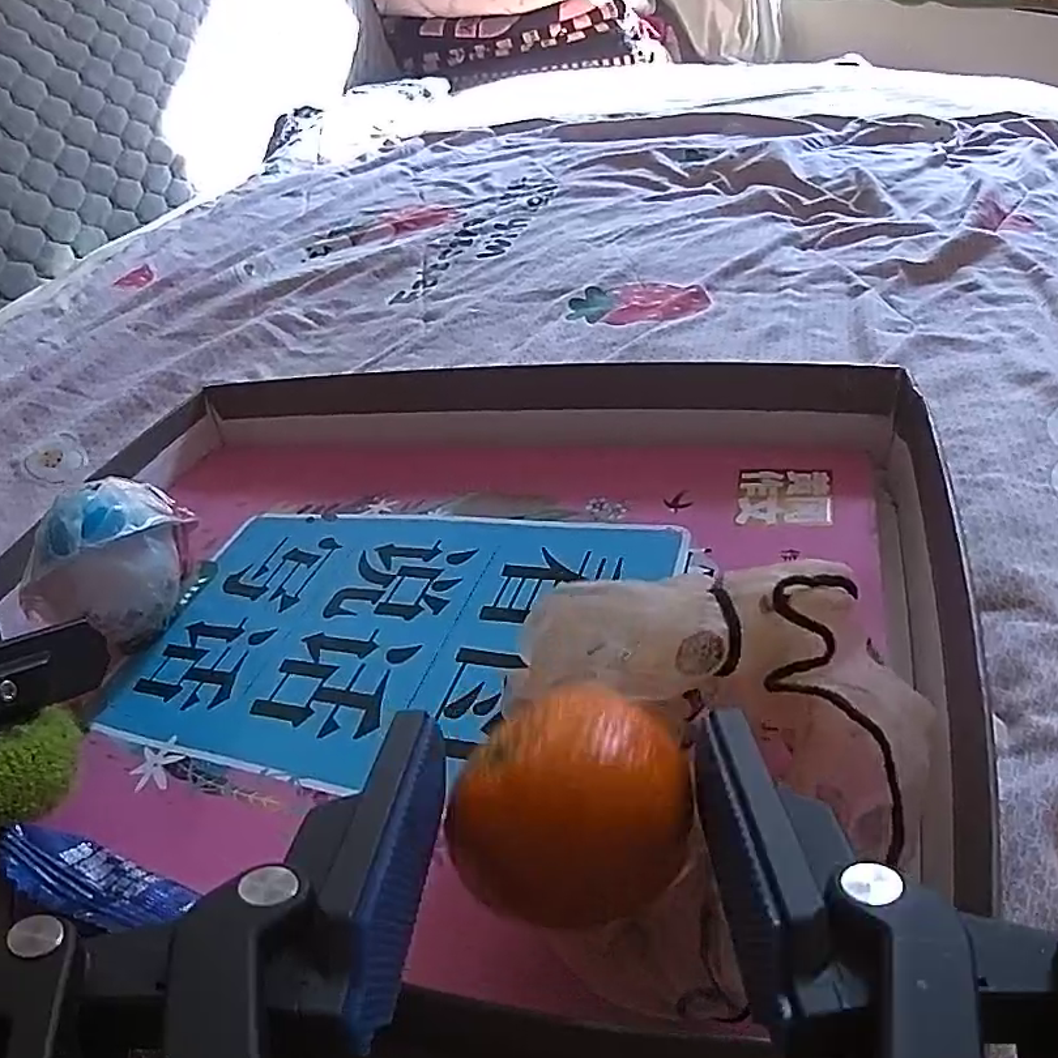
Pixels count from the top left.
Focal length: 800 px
A string stretched from the orange at (572, 806) to the shallow dark-rimmed cardboard box at (638, 405) would measure 21 centimetres.
Seen from the camera, the blue snack packet at (72, 877) lies at a depth of 11 centimetres.
The width of the orange at (572, 806) is 3 centimetres.
